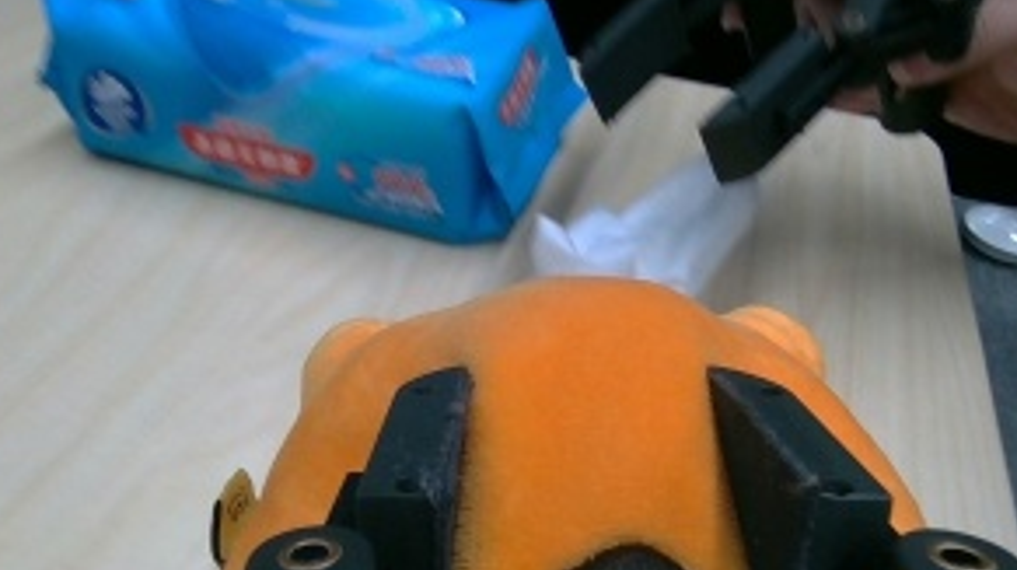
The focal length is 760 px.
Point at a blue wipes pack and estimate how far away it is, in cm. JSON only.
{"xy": [358, 96], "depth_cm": 27.8}
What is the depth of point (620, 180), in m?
0.356
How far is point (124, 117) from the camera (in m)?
0.314
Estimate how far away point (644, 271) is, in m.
0.248
